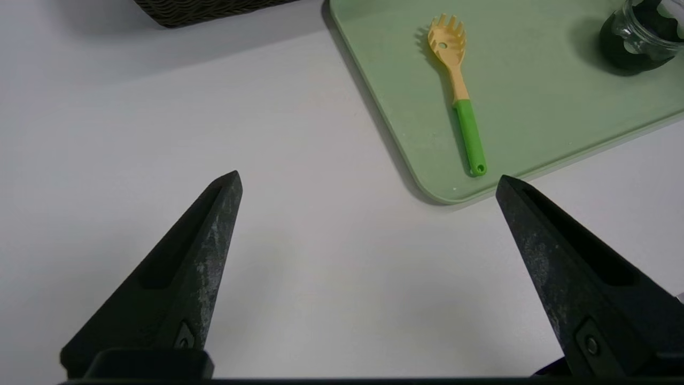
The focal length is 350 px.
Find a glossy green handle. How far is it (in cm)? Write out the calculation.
Location: (461, 106)
Edge pixels: (461, 100), (481, 174)
Size in pixels = sqrt((481 - 461)^2 + (174 - 100)^2) = 77 px
Real size: about 7.4 cm
Distance = focal length * real size / size in pixels = 350 * 7.4 / 77 = 33.6 cm
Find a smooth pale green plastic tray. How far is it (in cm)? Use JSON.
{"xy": [557, 107], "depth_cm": 35.2}
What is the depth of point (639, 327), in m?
0.066
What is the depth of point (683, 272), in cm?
30.4
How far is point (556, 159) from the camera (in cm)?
33.1
